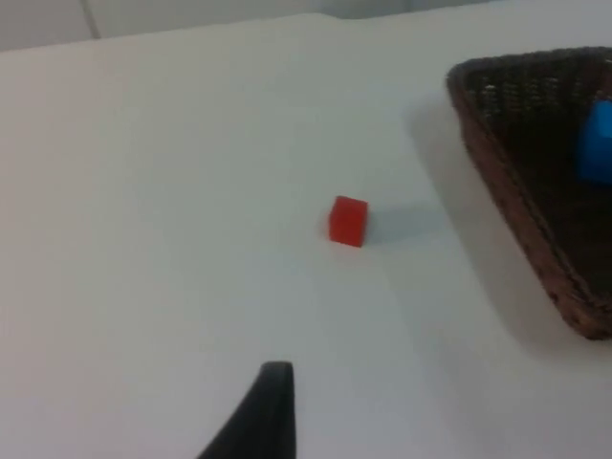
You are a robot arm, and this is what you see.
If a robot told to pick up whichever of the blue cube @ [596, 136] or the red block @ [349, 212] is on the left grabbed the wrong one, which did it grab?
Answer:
the blue cube
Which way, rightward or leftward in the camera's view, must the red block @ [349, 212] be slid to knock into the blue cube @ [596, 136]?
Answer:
rightward
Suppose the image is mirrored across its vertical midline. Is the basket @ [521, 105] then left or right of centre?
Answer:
left
